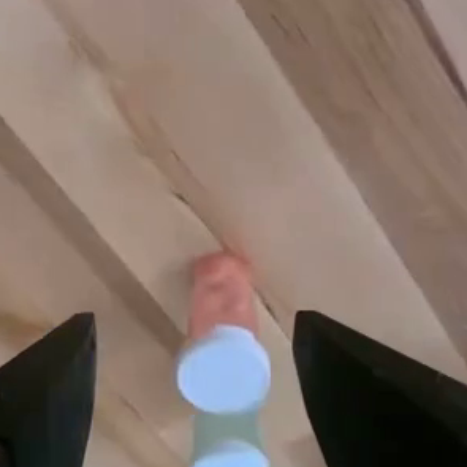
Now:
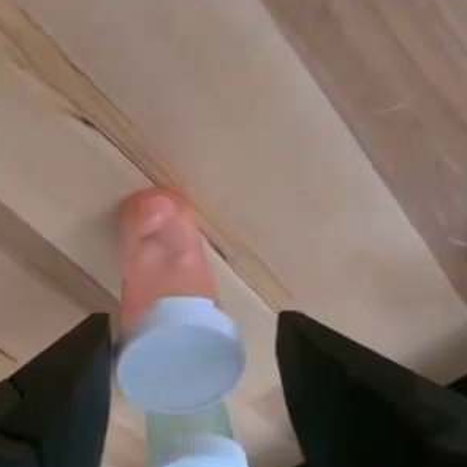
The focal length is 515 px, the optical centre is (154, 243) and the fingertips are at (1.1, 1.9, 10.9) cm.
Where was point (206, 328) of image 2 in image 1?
[244, 349]
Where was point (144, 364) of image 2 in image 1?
[200, 368]
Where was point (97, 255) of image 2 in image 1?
[174, 299]
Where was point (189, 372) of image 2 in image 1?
[229, 381]
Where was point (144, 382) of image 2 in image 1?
[199, 382]
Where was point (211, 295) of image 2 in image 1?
[253, 330]
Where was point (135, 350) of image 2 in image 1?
[192, 360]
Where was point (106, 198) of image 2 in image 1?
[186, 255]
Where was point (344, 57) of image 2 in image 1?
[380, 174]
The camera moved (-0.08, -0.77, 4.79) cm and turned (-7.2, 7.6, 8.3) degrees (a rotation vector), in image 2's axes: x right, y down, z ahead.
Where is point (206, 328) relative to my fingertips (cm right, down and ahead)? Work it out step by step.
Match in image 1: (244, 349)
Lens distortion: small
With the camera's turn undone = (244, 349) rotated by (7.2, -7.6, -8.3) degrees = (183, 273)
Parallax in y = 273 - 328 = -55 px
Pixels from centre = 273 - 243 = 30 px
Depth = (focal length * move down - pixels from centre * move ahead) / parallax = (515 * (-0.77) - 30 * 4.79) / (-55) = (-396.55 - 143.7) / (-55) = -540.25 / (-55) = 9.8 cm
Right of the camera = (x - centre x) * depth / focal length = (206 - 154) * 9.8 / 515 = 1.0 cm
Down from the camera = (y - centre y) * depth / focal length = (328 - 243) * 9.8 / 515 = 1.6 cm
From the fingertips = (right, down, depth) - fingertips = (1.0, 1.6, 9.8) - (1.1, 1.9, 10.9) = (-0.1, -0.3, -1.1) cm
If I closed now, would that point be between the fingertips? yes
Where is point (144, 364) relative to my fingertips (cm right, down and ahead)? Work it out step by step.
Match in image 1: (200, 368)
Lens distortion: small
With the camera's turn undone = (200, 368) rotated by (7.2, -7.6, -8.3) degrees = (144, 298)
Parallax in y = 298 - 364 = -66 px
Pixels from centre = 298 - 243 = 55 px
Depth = (focal length * move down - pixels from centre * move ahead) / parallax = (515 * (-0.77) - 55 * 4.79) / (-66) = (-396.55 - 263.45) / (-66) = -660 / (-66) = 10.0 cm
Right of the camera = (x - centre x) * depth / focal length = (144 - 154) * 10.0 / 515 = -0.2 cm
Down from the camera = (y - centre y) * depth / focal length = (364 - 243) * 10.0 / 515 = 2.3 cm
From the fingertips = (right, down, depth) - fingertips = (-0.2, 2.3, 10.0) - (1.1, 1.9, 10.9) = (-1.3, 0.4, -0.9) cm
If I closed now, would that point be between the fingertips? yes
